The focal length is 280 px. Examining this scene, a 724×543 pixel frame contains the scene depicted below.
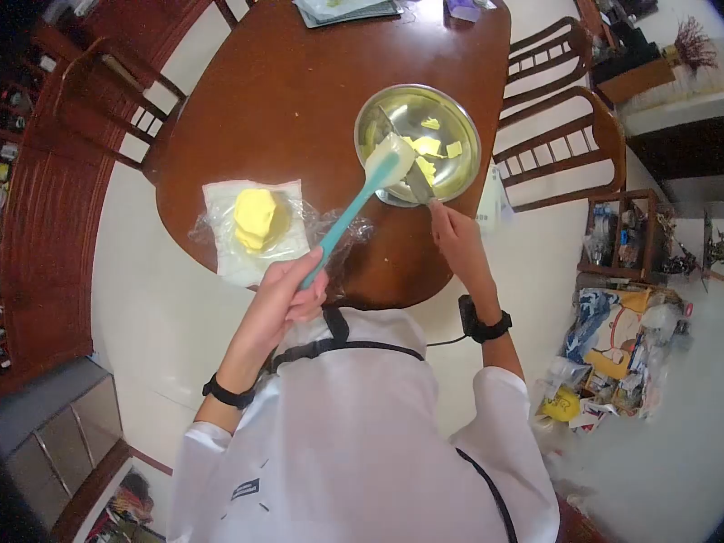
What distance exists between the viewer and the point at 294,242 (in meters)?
0.590

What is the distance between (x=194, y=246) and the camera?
22.57 inches

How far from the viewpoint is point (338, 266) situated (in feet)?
1.980

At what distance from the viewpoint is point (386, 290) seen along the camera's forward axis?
0.636 m

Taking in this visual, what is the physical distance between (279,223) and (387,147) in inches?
12.14

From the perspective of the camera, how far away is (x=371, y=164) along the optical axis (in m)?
0.340

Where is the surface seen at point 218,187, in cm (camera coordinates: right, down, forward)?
(-33.4, -19.2, 56.0)

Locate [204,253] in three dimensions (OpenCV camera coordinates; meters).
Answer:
(-0.374, -0.041, 0.582)

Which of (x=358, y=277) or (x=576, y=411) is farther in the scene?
(x=576, y=411)

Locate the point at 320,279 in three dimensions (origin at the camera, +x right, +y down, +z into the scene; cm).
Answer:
(-4.6, 0.9, 31.2)

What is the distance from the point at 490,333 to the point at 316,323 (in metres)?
0.298

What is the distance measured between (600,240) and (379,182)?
1.856 metres

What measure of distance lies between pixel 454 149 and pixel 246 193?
0.451m

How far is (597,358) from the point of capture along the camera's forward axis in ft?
3.889

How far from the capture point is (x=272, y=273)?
11.82 inches

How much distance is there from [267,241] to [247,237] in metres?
0.044

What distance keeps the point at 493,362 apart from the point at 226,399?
14.96 inches

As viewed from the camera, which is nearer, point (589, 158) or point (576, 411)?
point (589, 158)

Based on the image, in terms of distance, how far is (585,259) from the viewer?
1.436m

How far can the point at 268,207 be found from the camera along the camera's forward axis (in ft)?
1.661
